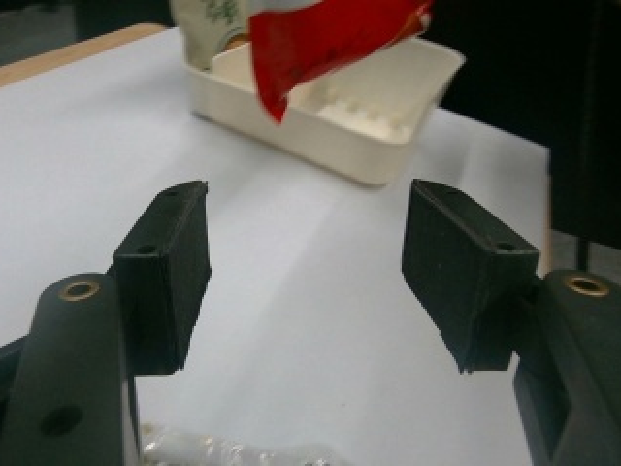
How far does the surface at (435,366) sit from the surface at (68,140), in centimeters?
Estimated: 33.2 centimeters.
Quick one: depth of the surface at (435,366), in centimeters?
The depth is 25.7 centimeters.
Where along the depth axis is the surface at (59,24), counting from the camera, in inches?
83.5 inches, roughly.
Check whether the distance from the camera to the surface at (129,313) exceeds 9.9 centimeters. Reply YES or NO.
NO
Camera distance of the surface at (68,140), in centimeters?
About 34.1 centimeters from the camera.
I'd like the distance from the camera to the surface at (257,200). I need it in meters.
I'd estimate 0.334 meters.
